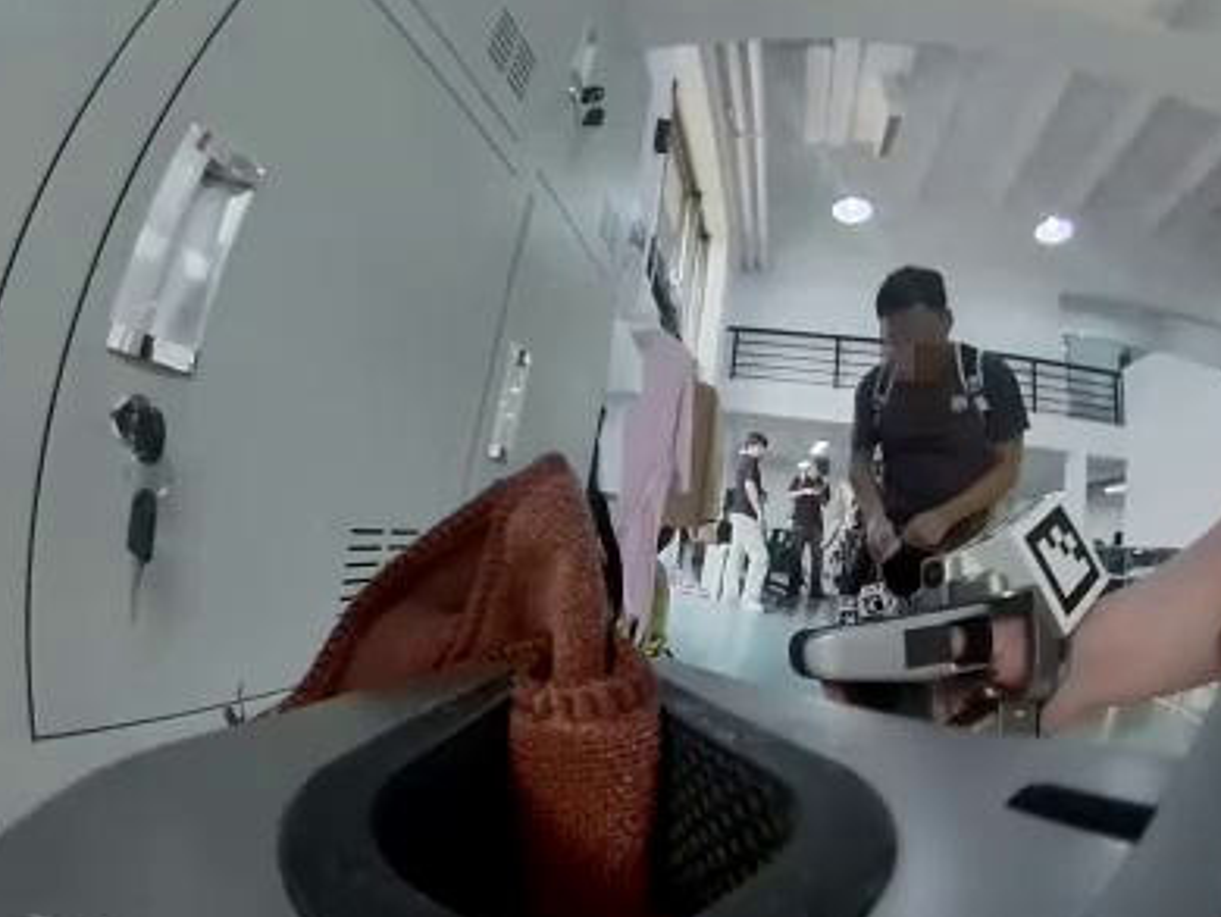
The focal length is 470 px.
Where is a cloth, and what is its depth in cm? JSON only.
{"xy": [659, 436], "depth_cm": 142.9}
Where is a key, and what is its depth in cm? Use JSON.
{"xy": [142, 514], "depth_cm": 14.5}
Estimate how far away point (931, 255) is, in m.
4.870
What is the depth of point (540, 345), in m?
0.478
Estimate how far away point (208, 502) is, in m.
0.193
